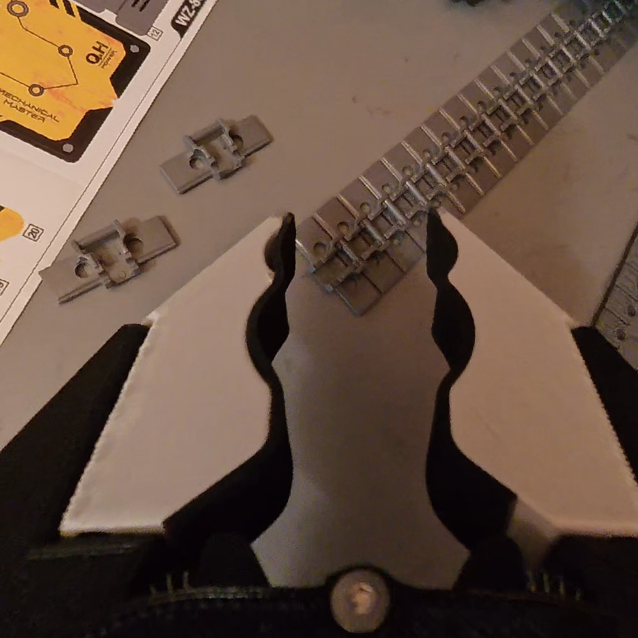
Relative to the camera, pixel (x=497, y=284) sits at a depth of four inches.
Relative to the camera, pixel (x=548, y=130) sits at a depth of eight inches.
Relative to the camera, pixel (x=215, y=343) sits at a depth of four inches.
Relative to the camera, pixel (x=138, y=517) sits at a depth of three inches.
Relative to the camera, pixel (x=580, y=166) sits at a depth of eight inches.
